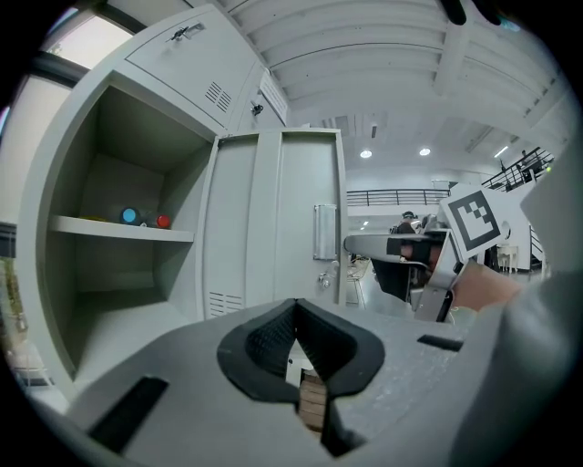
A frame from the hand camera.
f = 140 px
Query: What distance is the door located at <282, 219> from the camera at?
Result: 22.2 centimetres
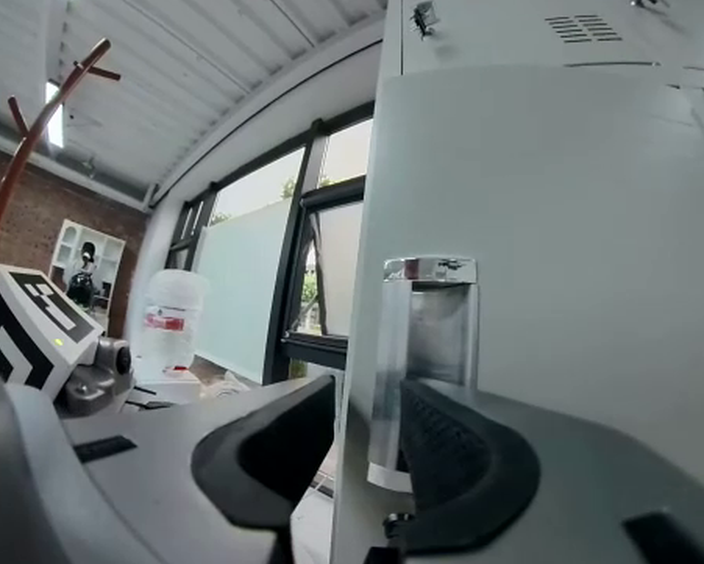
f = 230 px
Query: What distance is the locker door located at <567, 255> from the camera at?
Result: 9.8 centimetres
